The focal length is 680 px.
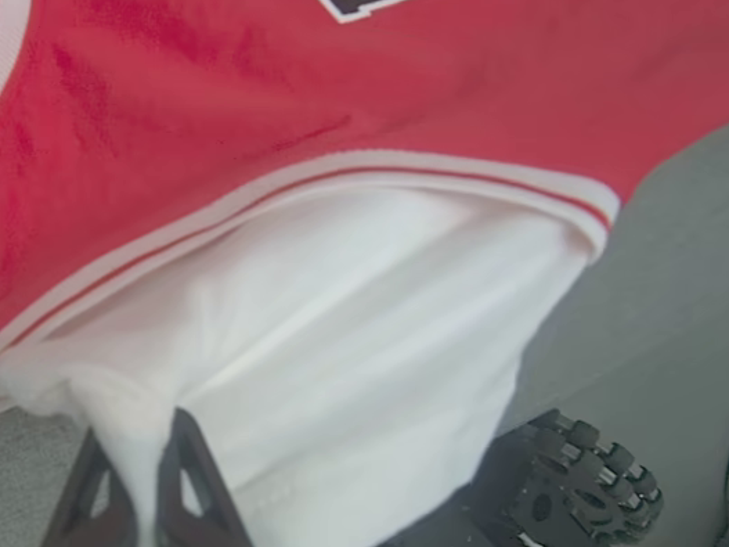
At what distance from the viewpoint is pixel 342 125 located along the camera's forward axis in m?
0.200

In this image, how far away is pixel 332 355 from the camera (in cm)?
11.8

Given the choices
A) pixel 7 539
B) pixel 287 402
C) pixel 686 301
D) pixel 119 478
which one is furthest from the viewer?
pixel 686 301

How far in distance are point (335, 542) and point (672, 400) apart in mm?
875

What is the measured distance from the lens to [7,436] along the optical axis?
172mm

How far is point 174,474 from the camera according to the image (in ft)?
0.270

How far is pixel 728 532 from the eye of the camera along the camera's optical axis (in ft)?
3.309

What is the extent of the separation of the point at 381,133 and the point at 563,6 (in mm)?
94

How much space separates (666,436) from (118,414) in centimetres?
92.1

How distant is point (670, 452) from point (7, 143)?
0.912m

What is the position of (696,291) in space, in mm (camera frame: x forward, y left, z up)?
(376, -150, -10)

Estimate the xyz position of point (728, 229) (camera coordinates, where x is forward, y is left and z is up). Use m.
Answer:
(0.382, -0.165, 0.019)

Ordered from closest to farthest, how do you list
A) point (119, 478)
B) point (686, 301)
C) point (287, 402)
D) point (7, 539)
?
point (119, 478)
point (287, 402)
point (7, 539)
point (686, 301)

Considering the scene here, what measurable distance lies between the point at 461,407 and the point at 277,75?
106mm

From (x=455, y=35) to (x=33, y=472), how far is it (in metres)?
0.181

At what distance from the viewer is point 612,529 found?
63.8 cm

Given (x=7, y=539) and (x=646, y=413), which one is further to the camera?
(x=646, y=413)

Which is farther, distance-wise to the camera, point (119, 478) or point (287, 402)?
point (287, 402)

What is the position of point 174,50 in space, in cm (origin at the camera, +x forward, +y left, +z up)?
(17.8, 4.9, 5.9)

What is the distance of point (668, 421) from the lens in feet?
2.986

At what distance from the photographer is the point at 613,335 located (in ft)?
1.144

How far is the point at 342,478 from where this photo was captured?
0.388 feet

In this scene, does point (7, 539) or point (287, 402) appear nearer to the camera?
point (287, 402)
